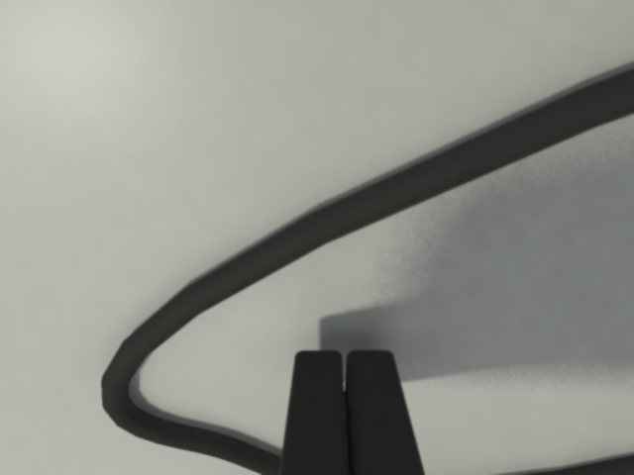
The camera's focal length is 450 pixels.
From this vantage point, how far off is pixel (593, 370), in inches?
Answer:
Pixel (593, 370) is at a depth of 4.3 in.
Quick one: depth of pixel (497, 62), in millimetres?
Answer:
Pixel (497, 62) lies at roughly 66 mm from the camera.
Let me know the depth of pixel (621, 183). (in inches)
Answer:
The z-distance from the camera to pixel (621, 183) is 3.1 in.
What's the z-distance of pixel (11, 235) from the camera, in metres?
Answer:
Relative to the camera, pixel (11, 235) sits at a depth of 0.087 m.
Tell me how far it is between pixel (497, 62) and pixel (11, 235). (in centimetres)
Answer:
Between pixel (497, 62) and pixel (11, 235), the distance is 9.2 cm.
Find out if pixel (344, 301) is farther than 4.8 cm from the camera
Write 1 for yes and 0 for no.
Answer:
1
